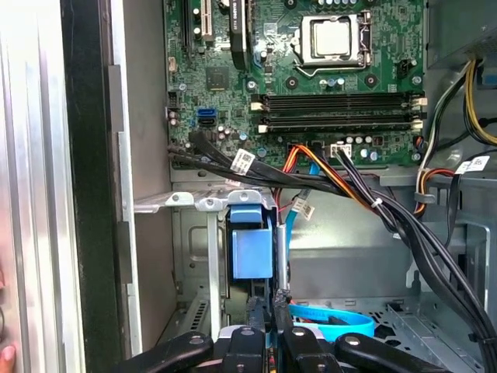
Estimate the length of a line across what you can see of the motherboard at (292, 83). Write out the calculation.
True size ≈ 24.4 cm
Endpoints: (167, 83), (422, 83)
Apparent size = 422 − 167 = 255 px
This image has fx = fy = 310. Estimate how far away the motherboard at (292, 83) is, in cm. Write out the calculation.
Depth = focal length × true size ÷ apparent size = 310 × 24.4 ÷ 255 = 29.7 cm
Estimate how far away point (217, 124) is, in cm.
29.6
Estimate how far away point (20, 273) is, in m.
0.333
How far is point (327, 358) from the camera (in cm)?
8.9
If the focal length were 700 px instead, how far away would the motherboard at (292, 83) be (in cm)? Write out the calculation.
Depth = focal length × true size ÷ apparent size = 700 × 24.4 ÷ 255 = 67.0 cm
